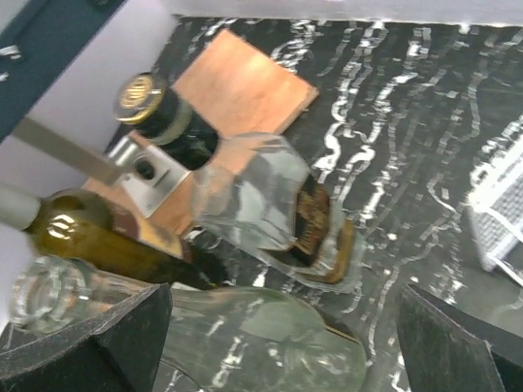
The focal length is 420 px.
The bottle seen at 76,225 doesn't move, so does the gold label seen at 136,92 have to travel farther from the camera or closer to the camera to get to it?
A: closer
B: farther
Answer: B
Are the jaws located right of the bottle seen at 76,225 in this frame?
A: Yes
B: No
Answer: A
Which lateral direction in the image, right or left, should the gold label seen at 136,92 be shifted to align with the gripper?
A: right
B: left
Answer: A
